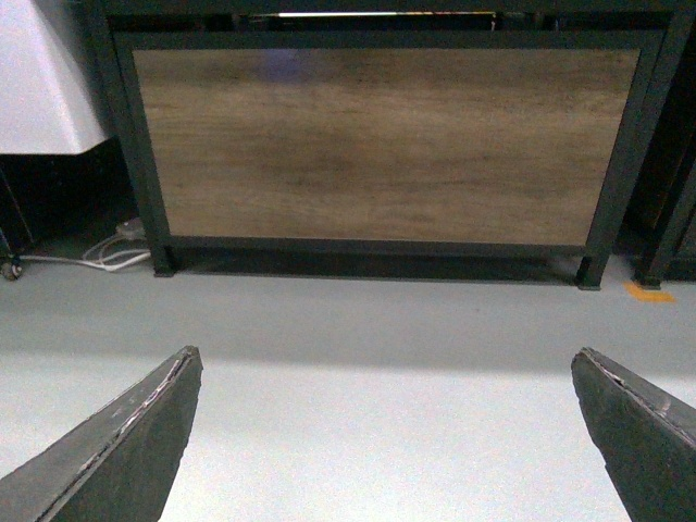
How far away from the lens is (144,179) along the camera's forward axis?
3.138 feet

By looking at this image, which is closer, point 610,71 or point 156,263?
point 610,71

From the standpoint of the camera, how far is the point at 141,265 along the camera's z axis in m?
1.17

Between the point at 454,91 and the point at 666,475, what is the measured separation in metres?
0.83

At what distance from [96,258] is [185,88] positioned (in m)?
0.63

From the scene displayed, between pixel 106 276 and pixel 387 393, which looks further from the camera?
pixel 106 276

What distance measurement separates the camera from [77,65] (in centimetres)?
85.6

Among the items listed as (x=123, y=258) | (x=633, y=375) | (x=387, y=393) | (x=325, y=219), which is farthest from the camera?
(x=123, y=258)

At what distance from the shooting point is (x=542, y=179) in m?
0.88

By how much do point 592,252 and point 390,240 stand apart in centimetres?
46.1

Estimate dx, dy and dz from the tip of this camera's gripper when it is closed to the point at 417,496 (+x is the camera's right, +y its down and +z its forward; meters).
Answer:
(0.088, 0.300, 0.502)

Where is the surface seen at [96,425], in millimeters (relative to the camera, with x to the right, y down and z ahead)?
(-43, 27, 72)

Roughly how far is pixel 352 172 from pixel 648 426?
2.793 ft

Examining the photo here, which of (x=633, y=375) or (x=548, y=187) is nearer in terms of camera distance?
(x=633, y=375)

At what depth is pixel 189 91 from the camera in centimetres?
83.1

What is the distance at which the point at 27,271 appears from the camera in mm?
1152

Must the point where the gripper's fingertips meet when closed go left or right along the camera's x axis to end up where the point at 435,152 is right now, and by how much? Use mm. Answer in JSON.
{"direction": "right", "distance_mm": 167}

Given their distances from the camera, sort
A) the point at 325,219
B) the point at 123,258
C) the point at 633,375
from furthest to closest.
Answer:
the point at 123,258 > the point at 325,219 > the point at 633,375

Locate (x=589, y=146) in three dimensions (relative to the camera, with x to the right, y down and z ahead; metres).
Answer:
(0.474, -0.235, 0.843)

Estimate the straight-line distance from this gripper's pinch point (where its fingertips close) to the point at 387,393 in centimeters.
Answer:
70.6

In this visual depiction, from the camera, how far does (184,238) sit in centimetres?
102.2

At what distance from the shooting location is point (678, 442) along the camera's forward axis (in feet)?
0.23

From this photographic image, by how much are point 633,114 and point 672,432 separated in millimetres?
961

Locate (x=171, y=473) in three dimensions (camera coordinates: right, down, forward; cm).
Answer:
(-3.6, 4.2, 8.6)

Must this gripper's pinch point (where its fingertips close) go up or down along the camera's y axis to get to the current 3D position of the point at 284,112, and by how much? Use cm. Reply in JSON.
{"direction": "up", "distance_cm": 32.2}

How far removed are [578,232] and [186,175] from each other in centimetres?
86.1

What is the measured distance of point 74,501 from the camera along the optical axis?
61 mm
